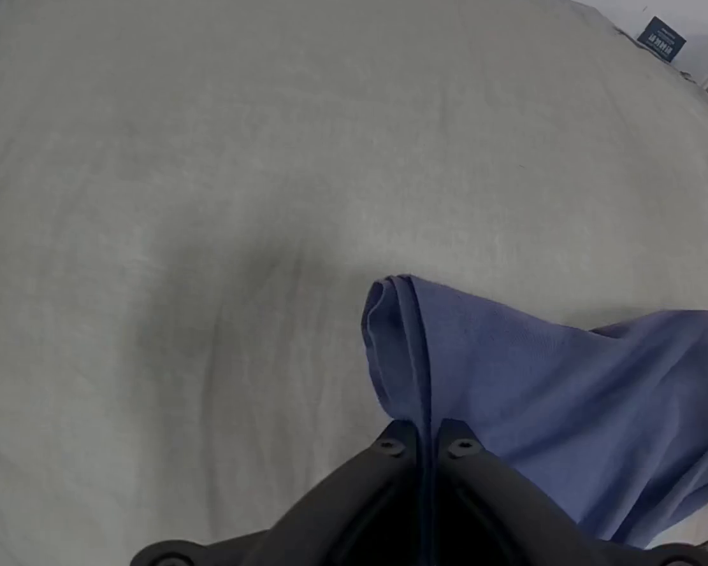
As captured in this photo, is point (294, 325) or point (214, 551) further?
point (294, 325)

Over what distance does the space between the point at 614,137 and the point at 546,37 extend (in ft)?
0.78

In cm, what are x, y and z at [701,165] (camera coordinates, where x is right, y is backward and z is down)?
(56.6, -38.0, -19.6)

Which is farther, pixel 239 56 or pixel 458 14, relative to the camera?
pixel 458 14

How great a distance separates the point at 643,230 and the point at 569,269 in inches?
5.30

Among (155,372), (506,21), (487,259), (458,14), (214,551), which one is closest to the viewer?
(214,551)

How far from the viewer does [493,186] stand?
0.24m

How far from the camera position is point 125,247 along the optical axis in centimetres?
17.8

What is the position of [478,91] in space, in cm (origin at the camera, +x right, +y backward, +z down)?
(11.1, -29.3, -18.2)

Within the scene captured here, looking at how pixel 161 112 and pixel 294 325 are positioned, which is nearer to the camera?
pixel 294 325

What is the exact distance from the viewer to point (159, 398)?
0.15 metres

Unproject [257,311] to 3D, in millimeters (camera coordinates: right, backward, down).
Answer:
(-49, -179, 14)

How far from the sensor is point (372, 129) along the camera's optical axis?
24.5 cm

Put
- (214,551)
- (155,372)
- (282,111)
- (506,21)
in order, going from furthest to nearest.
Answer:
1. (506,21)
2. (282,111)
3. (155,372)
4. (214,551)

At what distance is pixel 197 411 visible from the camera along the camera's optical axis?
0.15 meters

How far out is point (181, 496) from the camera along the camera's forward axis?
0.14 m

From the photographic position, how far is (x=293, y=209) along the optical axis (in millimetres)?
207

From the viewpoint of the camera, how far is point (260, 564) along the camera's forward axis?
0.05 m

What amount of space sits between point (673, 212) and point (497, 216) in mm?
273

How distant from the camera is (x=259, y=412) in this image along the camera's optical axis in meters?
0.16

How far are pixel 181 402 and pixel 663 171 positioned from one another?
54.0 centimetres

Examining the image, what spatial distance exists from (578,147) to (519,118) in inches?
2.89

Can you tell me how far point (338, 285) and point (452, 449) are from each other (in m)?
0.12
